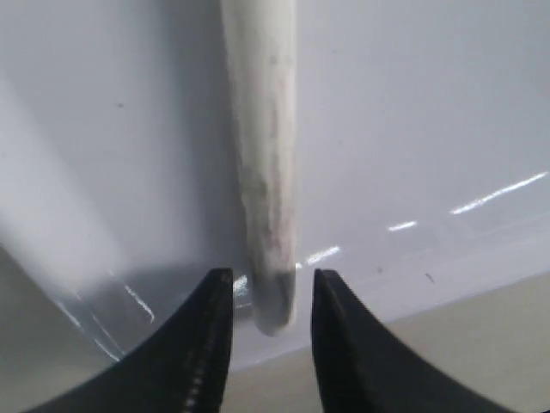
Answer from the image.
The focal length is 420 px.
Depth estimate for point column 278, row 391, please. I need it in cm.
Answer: Point column 278, row 391 sits about 19.4 cm away.
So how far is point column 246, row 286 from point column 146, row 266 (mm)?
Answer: They're about 34 mm apart.
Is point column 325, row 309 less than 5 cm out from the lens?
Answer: no
